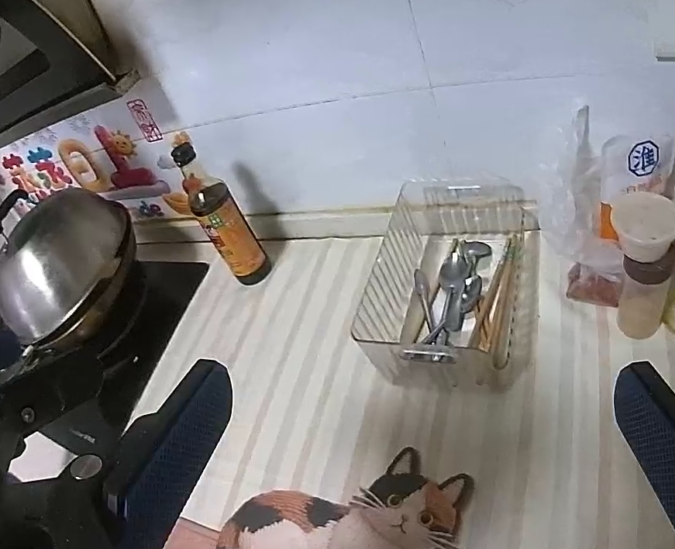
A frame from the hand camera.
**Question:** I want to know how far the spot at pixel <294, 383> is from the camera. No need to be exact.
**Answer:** It's roughly 23 inches from the lens.

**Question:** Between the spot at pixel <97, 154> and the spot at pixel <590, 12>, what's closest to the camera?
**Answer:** It's the spot at pixel <590, 12>.

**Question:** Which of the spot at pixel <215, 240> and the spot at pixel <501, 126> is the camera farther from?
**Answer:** The spot at pixel <215, 240>, it's more distant.

